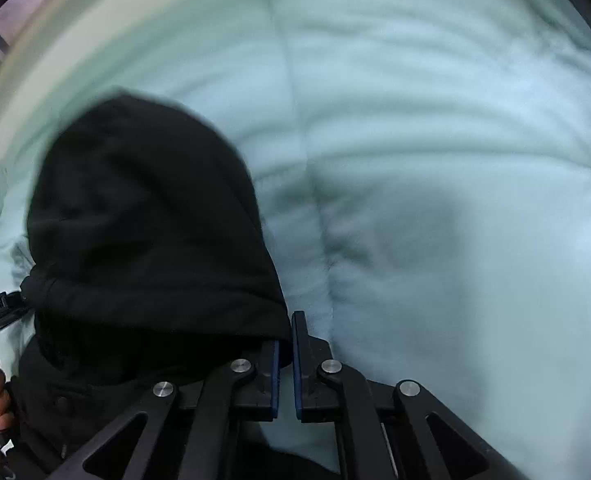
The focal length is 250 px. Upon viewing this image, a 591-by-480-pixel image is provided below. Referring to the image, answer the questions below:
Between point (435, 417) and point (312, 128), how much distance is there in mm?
153

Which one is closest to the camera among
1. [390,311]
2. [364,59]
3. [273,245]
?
[390,311]

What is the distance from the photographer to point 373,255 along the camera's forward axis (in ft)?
0.378

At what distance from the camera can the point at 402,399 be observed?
0.199ft

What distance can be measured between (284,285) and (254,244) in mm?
25

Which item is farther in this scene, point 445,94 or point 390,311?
point 445,94

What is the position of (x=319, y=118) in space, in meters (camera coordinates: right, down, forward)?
(0.015, -0.075, 0.144)

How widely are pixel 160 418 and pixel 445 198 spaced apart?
151 mm

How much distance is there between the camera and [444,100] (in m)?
0.131

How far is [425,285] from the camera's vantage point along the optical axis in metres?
0.104

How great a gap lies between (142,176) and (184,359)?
9.3 centimetres

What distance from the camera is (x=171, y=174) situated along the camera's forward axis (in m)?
0.108

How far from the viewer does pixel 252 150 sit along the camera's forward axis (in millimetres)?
145

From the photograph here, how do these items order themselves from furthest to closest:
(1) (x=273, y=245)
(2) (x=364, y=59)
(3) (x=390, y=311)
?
(2) (x=364, y=59) → (1) (x=273, y=245) → (3) (x=390, y=311)

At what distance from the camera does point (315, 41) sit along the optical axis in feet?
0.538

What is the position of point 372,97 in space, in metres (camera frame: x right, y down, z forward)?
(0.051, -0.094, 0.141)

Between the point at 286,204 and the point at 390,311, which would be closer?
the point at 390,311

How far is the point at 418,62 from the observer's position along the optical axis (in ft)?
0.470

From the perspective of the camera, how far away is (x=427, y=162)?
0.123 metres

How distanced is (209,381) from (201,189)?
0.083 m

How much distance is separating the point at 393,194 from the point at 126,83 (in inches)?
11.85

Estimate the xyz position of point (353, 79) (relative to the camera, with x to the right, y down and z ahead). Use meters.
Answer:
(0.041, -0.113, 0.148)

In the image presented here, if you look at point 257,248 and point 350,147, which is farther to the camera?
point 350,147
